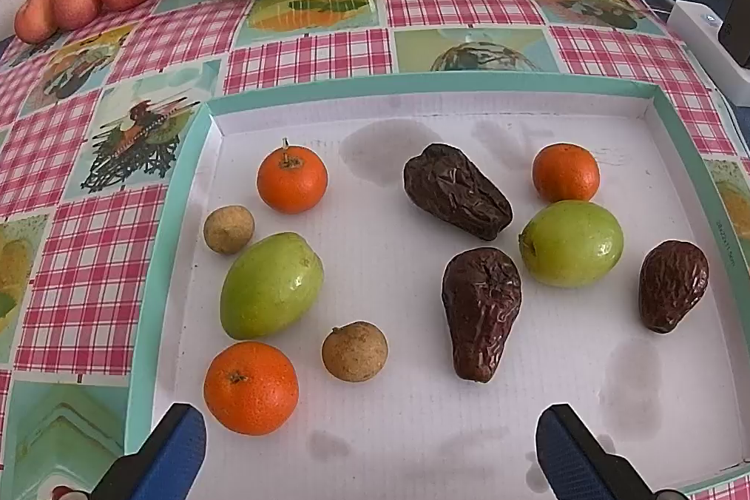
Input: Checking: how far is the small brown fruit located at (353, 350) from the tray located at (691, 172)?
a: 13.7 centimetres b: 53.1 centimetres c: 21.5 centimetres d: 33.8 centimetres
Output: c
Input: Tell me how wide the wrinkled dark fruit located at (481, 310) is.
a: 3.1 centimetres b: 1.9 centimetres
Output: a
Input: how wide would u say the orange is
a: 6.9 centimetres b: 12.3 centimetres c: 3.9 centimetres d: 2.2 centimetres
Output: c
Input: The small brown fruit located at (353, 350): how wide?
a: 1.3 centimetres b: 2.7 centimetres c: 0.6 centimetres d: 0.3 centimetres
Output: b
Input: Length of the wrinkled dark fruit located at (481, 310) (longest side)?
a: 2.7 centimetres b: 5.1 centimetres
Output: b
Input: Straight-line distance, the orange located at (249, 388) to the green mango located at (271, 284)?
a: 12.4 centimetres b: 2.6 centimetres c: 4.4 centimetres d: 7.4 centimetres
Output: c
